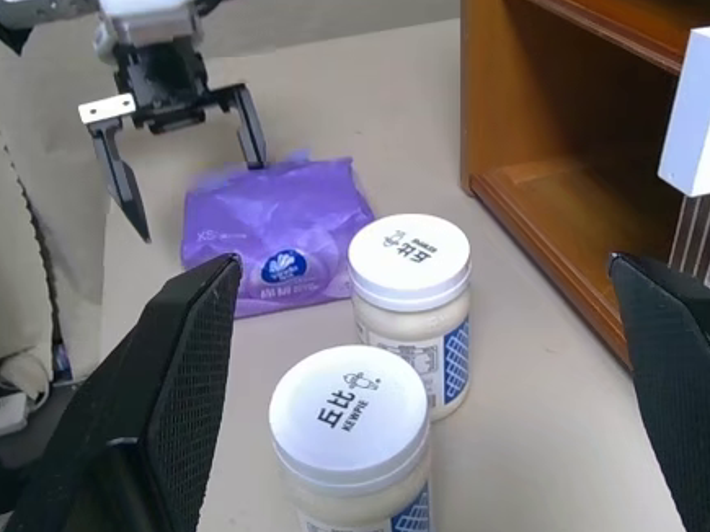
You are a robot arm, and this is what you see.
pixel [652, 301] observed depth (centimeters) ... 9
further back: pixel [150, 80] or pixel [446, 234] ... pixel [150, 80]
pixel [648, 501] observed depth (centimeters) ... 26
